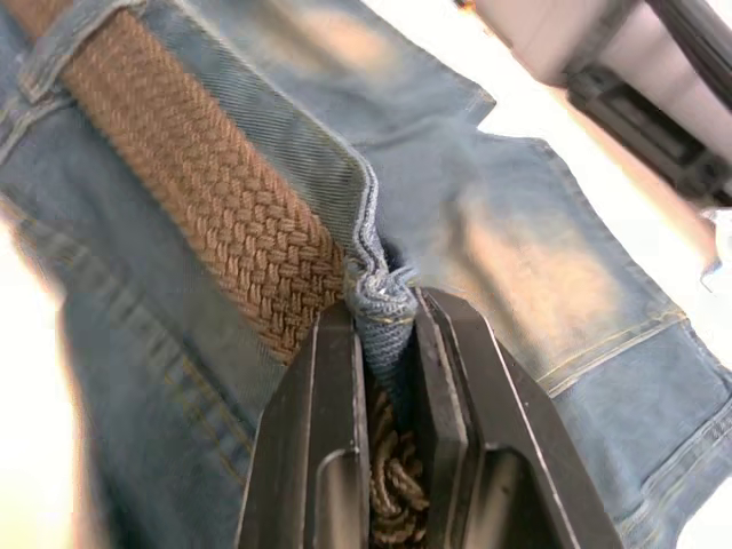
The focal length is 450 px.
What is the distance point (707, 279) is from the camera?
48.2 centimetres

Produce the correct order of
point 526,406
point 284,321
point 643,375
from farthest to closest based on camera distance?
1. point 643,375
2. point 284,321
3. point 526,406

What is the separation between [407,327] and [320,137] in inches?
2.46

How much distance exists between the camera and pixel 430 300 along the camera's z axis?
83mm

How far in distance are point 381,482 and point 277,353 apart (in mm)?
39

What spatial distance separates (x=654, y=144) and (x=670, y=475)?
1.602ft

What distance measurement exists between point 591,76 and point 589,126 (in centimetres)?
7.0

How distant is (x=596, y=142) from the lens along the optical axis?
23.34 inches

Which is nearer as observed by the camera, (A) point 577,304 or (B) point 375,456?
(B) point 375,456

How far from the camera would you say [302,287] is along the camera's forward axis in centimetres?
9.9

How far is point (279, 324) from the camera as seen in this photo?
9.9 cm

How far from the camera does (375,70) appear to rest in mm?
352

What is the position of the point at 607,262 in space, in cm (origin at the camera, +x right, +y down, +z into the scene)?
(18.5, -0.6, 33.9)

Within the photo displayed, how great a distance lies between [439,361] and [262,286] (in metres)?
0.050

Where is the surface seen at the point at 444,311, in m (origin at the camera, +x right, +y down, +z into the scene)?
(0.014, 0.007, 0.078)

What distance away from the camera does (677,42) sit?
19.96 inches

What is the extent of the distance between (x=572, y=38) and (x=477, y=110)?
0.329 m

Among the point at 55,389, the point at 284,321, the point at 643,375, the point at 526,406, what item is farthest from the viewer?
the point at 643,375

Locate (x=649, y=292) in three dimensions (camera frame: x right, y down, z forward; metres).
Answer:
(0.215, 0.016, 0.335)

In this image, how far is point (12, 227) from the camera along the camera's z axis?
0.592 feet

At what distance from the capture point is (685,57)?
54.3 cm

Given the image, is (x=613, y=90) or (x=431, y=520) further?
(x=613, y=90)

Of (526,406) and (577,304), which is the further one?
(577,304)
